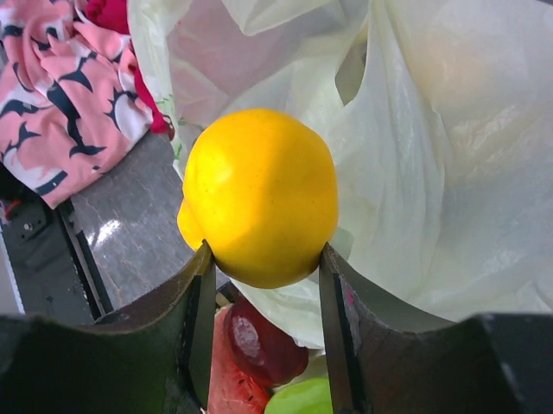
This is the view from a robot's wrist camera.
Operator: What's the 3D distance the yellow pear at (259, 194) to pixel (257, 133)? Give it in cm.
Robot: Around 2.4 cm
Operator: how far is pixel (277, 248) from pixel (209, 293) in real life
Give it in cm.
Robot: Around 2.8 cm
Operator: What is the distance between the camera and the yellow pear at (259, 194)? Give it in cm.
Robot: Around 11.9 cm
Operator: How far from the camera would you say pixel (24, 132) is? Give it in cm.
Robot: Around 46.3 cm
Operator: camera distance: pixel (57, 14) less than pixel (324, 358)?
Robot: Nope
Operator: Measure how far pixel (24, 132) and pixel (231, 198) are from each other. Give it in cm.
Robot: Around 48.8 cm
